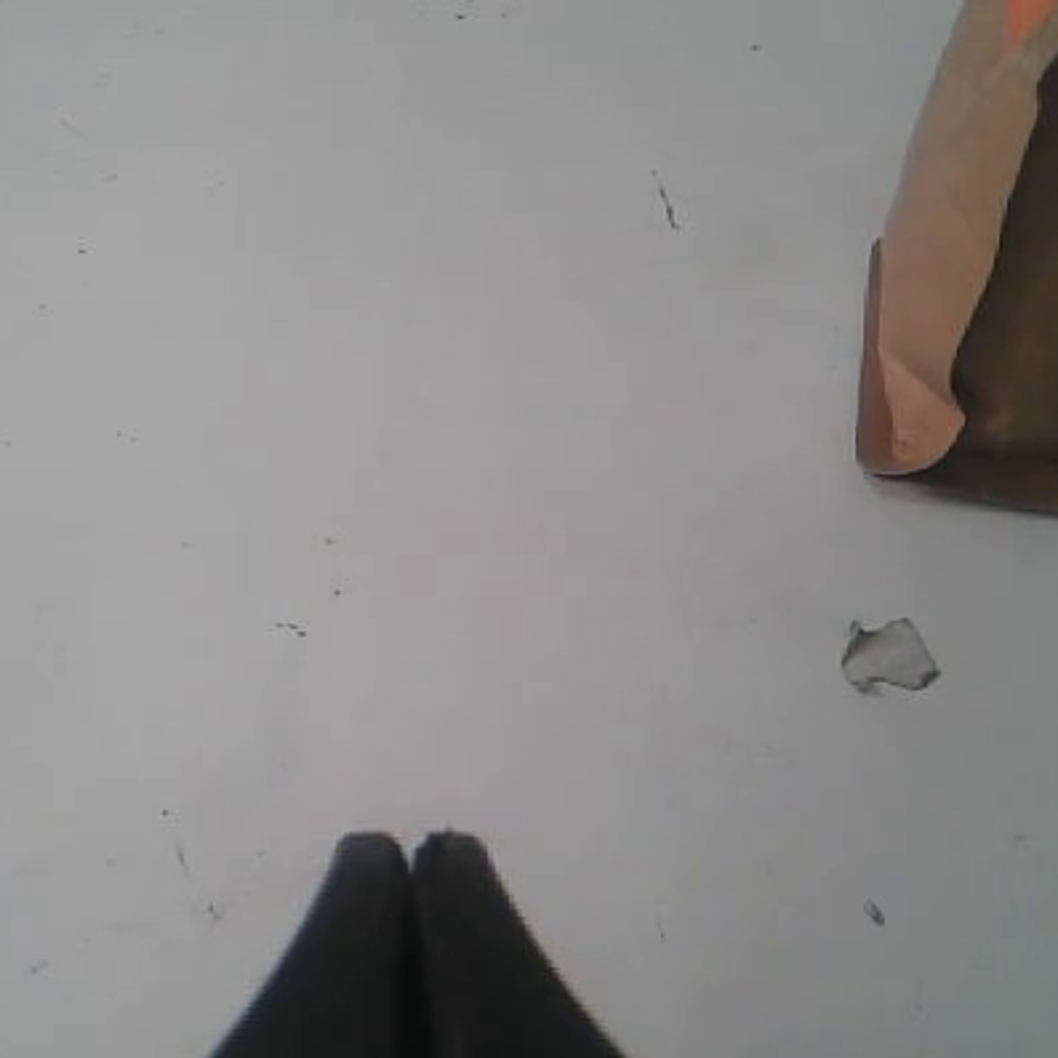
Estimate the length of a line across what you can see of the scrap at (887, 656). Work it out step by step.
Physical span ≈ 2.0 cm
Endpoints: (840, 659), (930, 654)
Span in pixels = sqrt((930 - 840)^2 + (659 - 654)^2) = 90 px
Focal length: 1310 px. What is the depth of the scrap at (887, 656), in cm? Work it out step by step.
Distance = focal length * physical span / span in pixels = 1310 * 2.0 / 90 = 29.1 cm
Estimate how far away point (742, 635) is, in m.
0.305
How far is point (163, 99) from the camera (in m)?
0.552
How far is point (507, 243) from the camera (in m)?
0.446
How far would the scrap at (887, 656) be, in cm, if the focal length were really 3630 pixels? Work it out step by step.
Distance = focal length * physical span / span in pixels = 3630 * 2.0 / 90 = 80.7 cm
